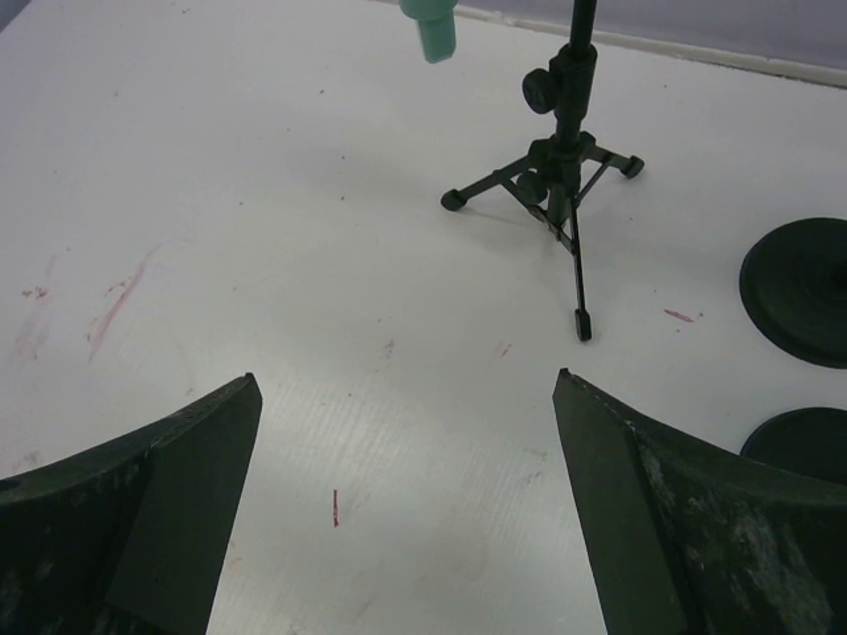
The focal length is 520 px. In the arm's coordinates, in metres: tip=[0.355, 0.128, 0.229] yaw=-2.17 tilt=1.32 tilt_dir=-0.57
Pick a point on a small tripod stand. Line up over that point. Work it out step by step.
Small tripod stand: at (548, 172)
Going straight down, the gripper lands at: (461, 490)
Gap right in the picture ≈ 0.069 m
Gap up in the picture ≈ 0.174 m
Picture right, in the arm's axes = (cos(yaw), sin(yaw)) = (cos(-2.17), sin(-2.17)) = (-0.564, -0.826)
Picture up, in the arm's axes = (-sin(yaw), cos(yaw)) = (0.826, -0.564)
Move = gap right * picture right + gap up * picture up = 0.069 * (-0.564, -0.826) + 0.174 * (0.826, -0.564) = (0.105, -0.155) m
Goal = tip + move = (0.355, 0.128) + (0.105, -0.155) = (0.460, -0.027) m
Length of the move = sqrt(0.105^2 + (-0.155)^2) = 0.187 m
Lined up before moving (within 0.02 m)? 0.187 >= 0.02, so no
